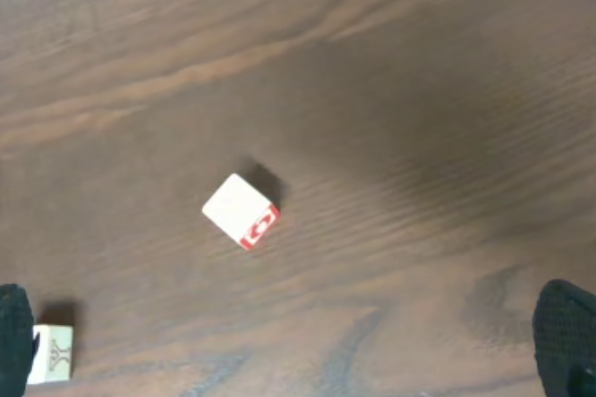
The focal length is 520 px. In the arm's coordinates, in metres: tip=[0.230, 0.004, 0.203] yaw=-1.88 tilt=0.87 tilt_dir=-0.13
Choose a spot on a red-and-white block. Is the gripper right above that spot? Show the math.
Red-and-white block: pixel (239, 209)
Spot straight below the gripper: (354, 354)
Offset right in the picture ≈ -0.060 m
Offset up in the picture ≈ 0.076 m
Picture right, in the arm's axes = (cos(yaw), sin(yaw)) = (cos(-1.88), sin(-1.88)) = (-0.304, -0.953)
Picture up, in the arm's axes = (-sin(yaw), cos(yaw)) = (0.953, -0.304)
Move = offset right × picture right + offset up × picture up = -0.060 × (-0.304, -0.953) + 0.076 × (0.953, -0.304) = (0.091, 0.034) m
Goal = tip + move = (0.230, 0.004) + (0.091, 0.034) = (0.321, 0.038) m
Length of the move = √(0.091² + 0.034²) = 0.097 m
Lined up (within 0.02 m)? 0.097 ≥ 0.02, so no
